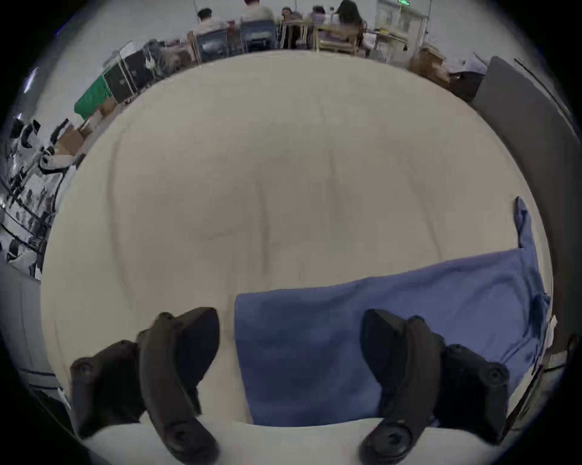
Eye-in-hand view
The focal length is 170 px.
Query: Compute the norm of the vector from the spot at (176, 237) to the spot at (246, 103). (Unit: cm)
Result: ~26 cm
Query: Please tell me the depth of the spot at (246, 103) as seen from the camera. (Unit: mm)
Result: ~241 mm
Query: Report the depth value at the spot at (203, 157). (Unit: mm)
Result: ~186 mm
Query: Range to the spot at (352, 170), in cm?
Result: ~17 cm
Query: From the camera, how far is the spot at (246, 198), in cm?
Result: ~16 cm
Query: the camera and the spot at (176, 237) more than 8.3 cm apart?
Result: Yep
